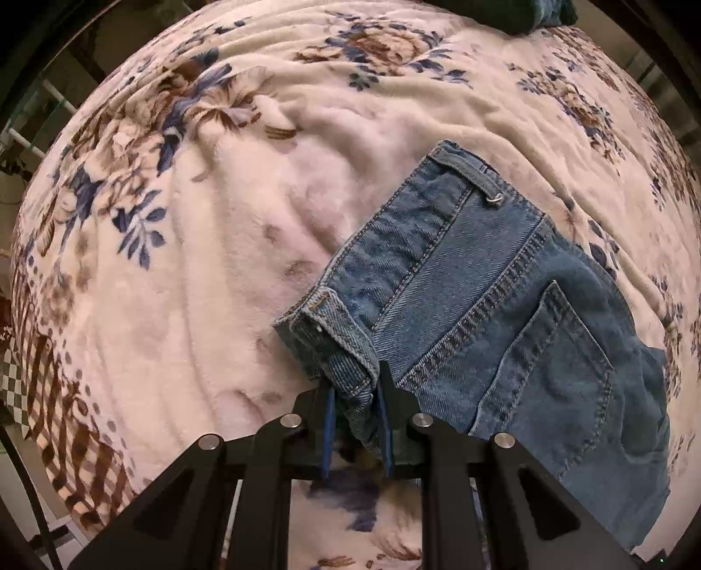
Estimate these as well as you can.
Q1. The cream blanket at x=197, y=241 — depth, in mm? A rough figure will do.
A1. It's roughly 160 millimeters from the lens.

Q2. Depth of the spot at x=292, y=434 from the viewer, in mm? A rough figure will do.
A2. It's about 70 millimeters away.

